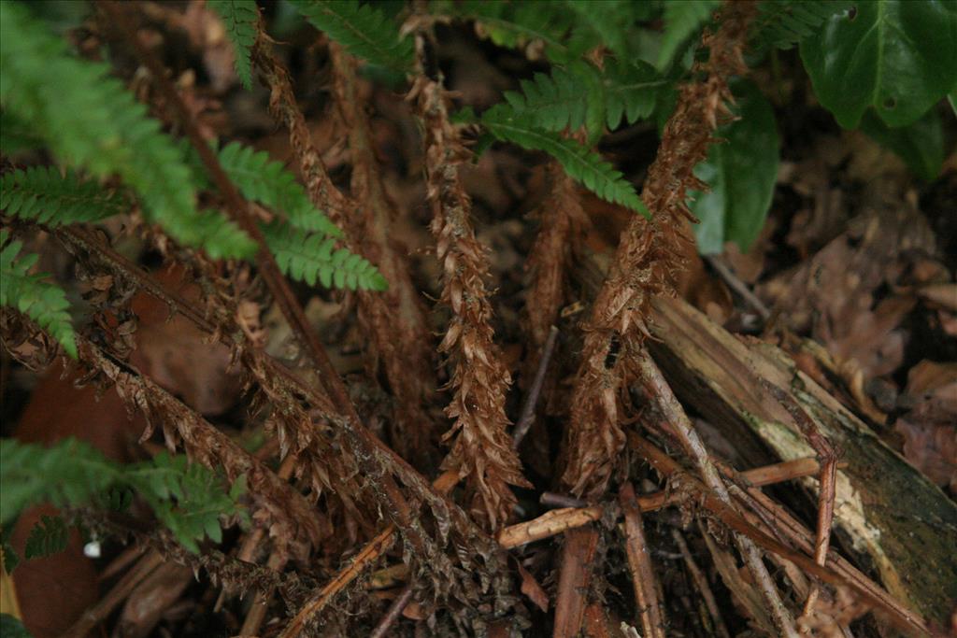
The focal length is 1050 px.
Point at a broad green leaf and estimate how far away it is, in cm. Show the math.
Pixel: (739, 176)
Opposite edges: (718, 250), (760, 92)
Apparent size = √((760 − 718)² + (250 − 92)²) = 163 px
True size ≈ 8.6 cm
Distance from the camera = focal length × true size ÷ apparent size = 1050 × 8.6 ÷ 163 = 55.4 cm
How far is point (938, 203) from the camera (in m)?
0.616
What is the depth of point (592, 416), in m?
0.422
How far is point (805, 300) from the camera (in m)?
0.586
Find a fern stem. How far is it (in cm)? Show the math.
Pixel: (465, 321)
Opposite edges: (423, 38), (495, 528)
Apparent size = √((495 − 423)² + (528 − 38)²) = 495 px
True size ≈ 18.3 cm
Distance from the camera = focal length × true size ÷ apparent size = 1050 × 18.3 ÷ 495 = 38.8 cm
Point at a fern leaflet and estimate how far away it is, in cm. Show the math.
Pixel: (589, 96)
Opposite edges: (510, 105), (669, 85)
Apparent size = √((669 − 510)² + (105 − 85)²) = 160 px
True size ≈ 5.5 cm
Distance from the camera = focal length × true size ÷ apparent size = 1050 × 5.5 ÷ 160 = 36.1 cm
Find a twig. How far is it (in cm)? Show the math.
Pixel: (644, 504)
Opposite edges: (497, 535), (816, 464)
Apparent size = √((816 − 497)² + (535 − 464)²) = 327 px
True size ≈ 13.6 cm
Distance from the camera = focal length × true size ÷ apparent size = 1050 × 13.6 ÷ 327 = 43.7 cm
